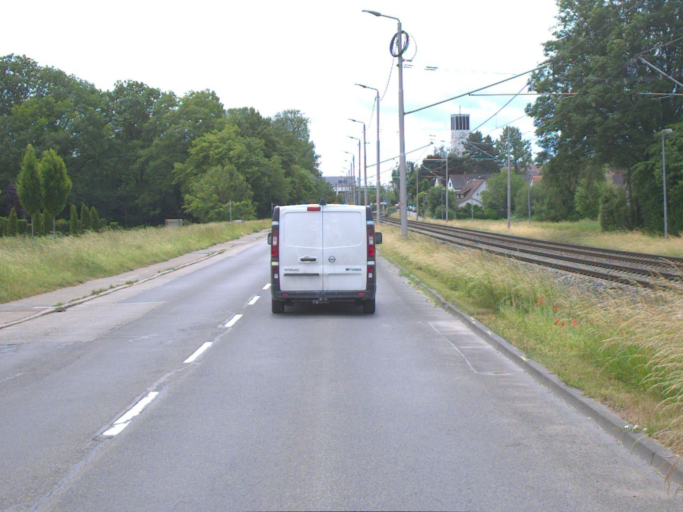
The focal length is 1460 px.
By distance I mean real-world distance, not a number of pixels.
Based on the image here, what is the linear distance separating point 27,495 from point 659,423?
456cm

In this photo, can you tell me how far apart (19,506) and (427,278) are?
30804mm

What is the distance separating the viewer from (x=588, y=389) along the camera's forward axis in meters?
13.0

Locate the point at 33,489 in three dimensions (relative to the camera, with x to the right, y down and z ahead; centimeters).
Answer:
(-185, 139, 880)

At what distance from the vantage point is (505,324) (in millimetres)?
21633

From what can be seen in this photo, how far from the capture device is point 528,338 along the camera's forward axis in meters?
19.0

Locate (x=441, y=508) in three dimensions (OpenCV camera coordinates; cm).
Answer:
(57, 142, 827)

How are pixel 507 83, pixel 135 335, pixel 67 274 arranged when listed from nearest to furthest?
pixel 135 335
pixel 67 274
pixel 507 83

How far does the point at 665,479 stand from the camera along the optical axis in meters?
9.02

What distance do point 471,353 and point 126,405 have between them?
21.4ft

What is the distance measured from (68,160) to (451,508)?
7207cm

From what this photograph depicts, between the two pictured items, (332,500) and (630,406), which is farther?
(630,406)

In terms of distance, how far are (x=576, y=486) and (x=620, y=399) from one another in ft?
10.8

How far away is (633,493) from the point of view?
28.4 feet

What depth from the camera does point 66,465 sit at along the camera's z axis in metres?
9.59

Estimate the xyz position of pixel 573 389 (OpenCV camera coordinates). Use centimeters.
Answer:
(213, 121, 1341)

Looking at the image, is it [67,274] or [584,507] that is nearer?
[584,507]

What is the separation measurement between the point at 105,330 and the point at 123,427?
37.5ft

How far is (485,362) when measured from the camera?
1715 cm

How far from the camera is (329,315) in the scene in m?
25.6

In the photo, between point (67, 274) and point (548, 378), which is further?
point (67, 274)

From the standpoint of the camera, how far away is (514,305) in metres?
23.0

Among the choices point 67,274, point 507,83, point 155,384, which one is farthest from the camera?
point 507,83
